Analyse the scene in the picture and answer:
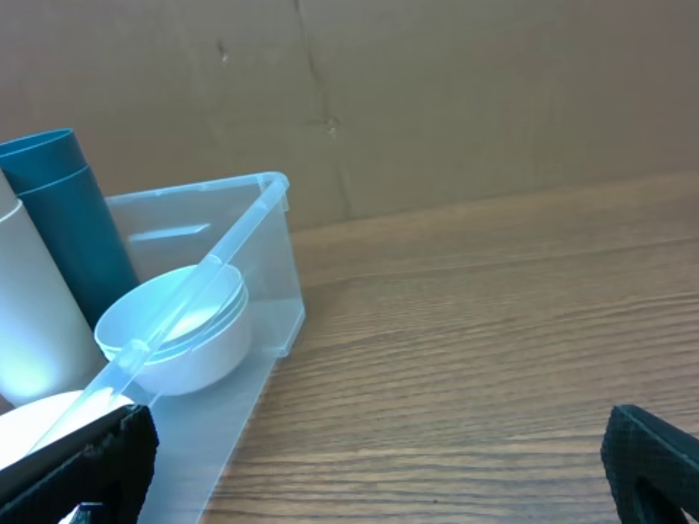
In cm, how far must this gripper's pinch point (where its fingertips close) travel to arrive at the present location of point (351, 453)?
22.7

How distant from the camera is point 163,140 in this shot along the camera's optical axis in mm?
618

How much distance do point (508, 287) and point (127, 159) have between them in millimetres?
514

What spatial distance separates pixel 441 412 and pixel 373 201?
35.8 cm

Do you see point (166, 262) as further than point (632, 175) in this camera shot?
No

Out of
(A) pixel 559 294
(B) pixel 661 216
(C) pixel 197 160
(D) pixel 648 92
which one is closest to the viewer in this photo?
(A) pixel 559 294

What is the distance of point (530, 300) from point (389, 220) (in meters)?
0.249

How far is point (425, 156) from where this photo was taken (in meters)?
0.584

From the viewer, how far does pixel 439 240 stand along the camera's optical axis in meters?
0.525

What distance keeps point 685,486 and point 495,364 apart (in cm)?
28.1

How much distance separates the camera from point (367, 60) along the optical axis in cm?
53.9

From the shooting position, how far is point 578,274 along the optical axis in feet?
1.342

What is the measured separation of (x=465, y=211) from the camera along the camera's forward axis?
0.574 m

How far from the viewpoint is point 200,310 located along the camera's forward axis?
0.287 metres

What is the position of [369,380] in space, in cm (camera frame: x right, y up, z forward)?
(1.5, -9.0, 35.8)

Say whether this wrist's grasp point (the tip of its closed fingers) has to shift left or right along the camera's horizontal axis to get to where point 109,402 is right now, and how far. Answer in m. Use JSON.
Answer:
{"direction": "left", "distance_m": 0.103}

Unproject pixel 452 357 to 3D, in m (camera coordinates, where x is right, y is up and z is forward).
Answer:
(0.079, -0.073, 0.359)

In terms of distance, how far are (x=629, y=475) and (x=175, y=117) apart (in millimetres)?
623

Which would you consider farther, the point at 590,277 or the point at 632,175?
the point at 632,175

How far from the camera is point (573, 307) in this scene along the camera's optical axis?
37.3 cm

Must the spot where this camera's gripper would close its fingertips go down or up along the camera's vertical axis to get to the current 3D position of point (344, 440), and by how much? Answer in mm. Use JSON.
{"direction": "down", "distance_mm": 84}

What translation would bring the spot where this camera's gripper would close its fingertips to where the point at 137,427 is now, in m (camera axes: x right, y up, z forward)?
(-0.045, 0.003, -0.003)

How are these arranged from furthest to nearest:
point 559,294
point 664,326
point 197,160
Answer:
point 197,160
point 559,294
point 664,326

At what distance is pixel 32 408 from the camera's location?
363 millimetres

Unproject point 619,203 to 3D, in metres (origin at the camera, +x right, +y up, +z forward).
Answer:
(0.297, 0.065, 0.501)

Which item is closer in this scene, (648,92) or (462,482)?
(462,482)

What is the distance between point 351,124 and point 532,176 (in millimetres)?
233
